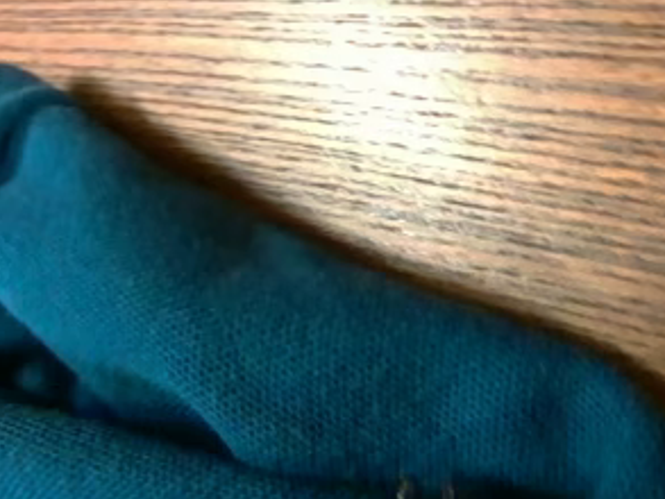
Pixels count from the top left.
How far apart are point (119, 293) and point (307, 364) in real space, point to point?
1.3 inches.
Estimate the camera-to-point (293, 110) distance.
4.9 inches.
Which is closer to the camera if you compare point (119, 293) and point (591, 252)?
Point (591, 252).
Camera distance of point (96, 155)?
5.4 inches.
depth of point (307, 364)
4.2 inches.
